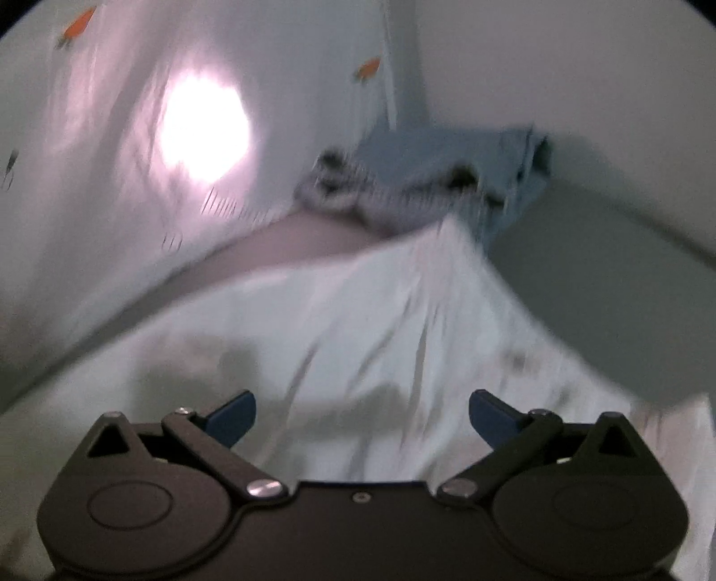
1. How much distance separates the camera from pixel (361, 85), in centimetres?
I'd say 48.7 cm.
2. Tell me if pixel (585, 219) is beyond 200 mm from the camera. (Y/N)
Y.
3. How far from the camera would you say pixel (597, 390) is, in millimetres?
197 mm from the camera.
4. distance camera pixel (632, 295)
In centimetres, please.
About 25.9 cm from the camera.
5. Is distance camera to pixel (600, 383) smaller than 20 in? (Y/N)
Y.
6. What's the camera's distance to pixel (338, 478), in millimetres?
I'd say 186 mm.
